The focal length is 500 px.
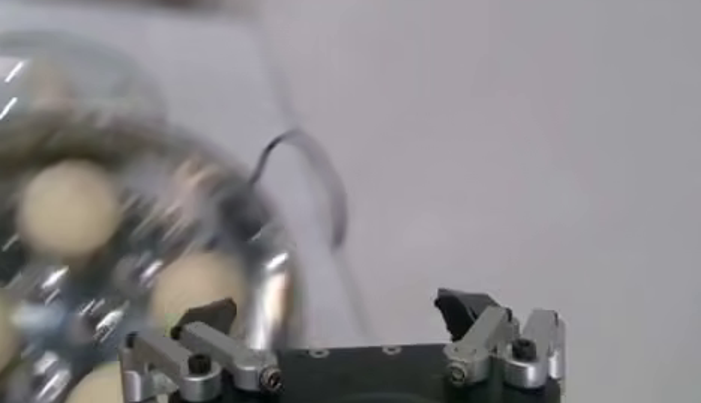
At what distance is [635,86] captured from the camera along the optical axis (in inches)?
12.64

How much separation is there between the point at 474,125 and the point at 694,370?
234mm

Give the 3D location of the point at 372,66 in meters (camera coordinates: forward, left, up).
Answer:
(0.571, -0.024, 0.156)

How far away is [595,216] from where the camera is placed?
0.348 meters

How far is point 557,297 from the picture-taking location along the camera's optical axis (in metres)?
0.376

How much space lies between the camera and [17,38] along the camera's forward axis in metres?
0.617

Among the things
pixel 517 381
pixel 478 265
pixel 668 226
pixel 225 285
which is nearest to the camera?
pixel 517 381

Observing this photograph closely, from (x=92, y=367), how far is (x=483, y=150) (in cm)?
35.1

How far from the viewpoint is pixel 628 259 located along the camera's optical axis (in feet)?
1.081

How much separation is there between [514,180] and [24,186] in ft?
1.293

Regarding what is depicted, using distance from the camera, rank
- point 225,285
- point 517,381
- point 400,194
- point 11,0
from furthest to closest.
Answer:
point 11,0 → point 400,194 → point 225,285 → point 517,381

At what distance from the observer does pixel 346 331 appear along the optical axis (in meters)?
0.633

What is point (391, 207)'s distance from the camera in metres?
0.544

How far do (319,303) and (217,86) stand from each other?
360mm

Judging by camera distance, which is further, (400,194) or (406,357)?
(400,194)

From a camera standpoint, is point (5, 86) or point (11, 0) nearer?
point (5, 86)

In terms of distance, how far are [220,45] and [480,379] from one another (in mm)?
750

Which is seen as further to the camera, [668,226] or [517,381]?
[668,226]

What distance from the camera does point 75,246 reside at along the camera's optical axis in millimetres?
369

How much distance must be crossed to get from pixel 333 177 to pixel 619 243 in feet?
1.236

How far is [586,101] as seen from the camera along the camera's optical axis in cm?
35.1

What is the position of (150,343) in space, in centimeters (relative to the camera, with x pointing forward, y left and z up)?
(16.4, 6.8, -4.8)

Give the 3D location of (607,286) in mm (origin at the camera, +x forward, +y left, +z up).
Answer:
(343, -171, -57)
